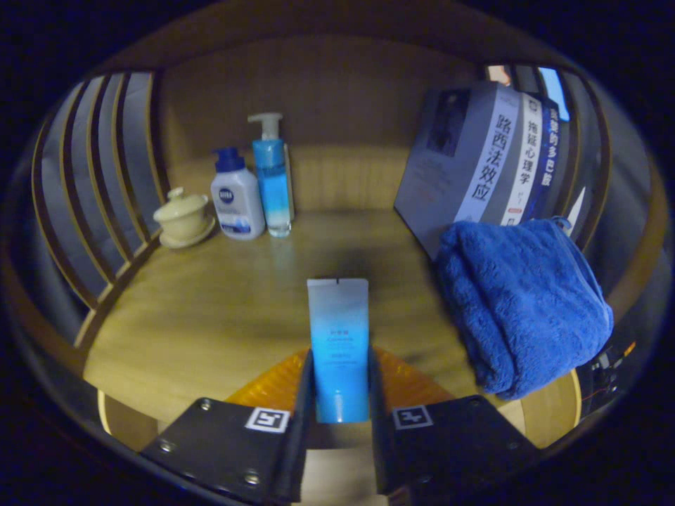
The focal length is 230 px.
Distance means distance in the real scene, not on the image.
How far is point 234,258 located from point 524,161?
0.35 m

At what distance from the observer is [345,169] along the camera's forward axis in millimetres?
324

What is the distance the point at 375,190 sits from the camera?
35.0 centimetres

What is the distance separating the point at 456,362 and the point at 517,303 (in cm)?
7.0

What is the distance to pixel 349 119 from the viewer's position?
272mm

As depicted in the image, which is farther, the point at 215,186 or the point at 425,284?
the point at 215,186

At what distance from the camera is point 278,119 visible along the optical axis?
23.6 cm

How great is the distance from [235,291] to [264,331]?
64 mm

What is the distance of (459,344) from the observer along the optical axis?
155 millimetres

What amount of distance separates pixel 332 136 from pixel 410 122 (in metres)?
0.12

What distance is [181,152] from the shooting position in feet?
0.87

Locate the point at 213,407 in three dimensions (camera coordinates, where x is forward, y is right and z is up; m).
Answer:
(0.056, -0.046, -0.064)

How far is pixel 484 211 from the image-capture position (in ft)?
0.71

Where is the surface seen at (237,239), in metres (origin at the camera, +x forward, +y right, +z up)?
(0.287, -0.133, 0.022)

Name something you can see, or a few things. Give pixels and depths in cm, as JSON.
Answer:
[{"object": "light blue squeeze tube", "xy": [338, 345], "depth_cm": 11.9}, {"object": "blue pump bottle", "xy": [273, 176], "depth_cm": 24.9}, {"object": "saucer", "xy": [190, 241], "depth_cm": 26.3}, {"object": "white pump bottle", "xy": [235, 197], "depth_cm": 24.5}, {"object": "folded blue towel", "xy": [520, 302], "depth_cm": 11.4}, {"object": "wooden countertop", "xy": [218, 309], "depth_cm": 18.9}]

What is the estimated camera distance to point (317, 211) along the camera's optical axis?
355 millimetres

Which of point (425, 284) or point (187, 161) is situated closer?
point (425, 284)

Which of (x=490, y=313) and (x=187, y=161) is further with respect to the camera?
(x=187, y=161)
